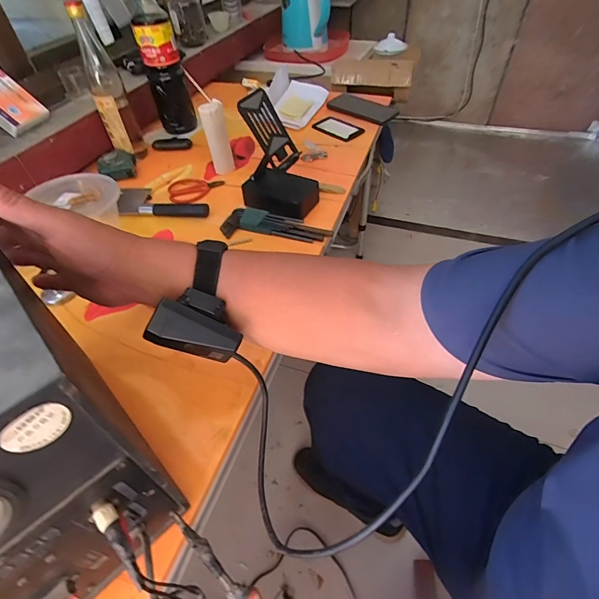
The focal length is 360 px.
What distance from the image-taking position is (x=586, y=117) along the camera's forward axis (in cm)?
155.3

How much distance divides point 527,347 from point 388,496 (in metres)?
0.309

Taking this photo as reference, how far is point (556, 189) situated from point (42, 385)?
5.501 ft

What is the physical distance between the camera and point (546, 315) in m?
0.203

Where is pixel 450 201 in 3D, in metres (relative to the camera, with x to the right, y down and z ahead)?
(0.579, -0.375, 1.389)

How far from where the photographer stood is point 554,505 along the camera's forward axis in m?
0.239

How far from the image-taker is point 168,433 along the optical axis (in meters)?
0.378

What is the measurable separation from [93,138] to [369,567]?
39.71 inches

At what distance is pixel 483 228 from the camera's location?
1291mm

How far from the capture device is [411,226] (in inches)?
54.13

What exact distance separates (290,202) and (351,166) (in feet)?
0.667

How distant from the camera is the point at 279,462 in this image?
2.597 ft

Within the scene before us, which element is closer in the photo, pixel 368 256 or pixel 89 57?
pixel 89 57

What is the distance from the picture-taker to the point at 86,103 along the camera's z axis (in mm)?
735

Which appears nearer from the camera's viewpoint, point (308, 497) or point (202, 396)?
point (202, 396)

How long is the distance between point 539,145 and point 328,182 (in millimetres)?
1336

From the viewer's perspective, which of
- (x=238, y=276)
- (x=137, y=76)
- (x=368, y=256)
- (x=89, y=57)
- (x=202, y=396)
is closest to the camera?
(x=238, y=276)

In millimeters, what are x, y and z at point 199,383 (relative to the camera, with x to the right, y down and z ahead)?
(-113, 95, 412)

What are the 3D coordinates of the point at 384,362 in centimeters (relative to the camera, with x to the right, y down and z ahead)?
(6.9, 5.1, 29.4)

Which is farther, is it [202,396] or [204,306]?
[202,396]

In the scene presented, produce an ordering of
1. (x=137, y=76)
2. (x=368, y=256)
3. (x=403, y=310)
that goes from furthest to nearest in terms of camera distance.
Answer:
(x=368, y=256), (x=137, y=76), (x=403, y=310)

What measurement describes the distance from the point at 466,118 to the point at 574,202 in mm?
729

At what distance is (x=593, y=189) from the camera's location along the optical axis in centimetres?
132.4
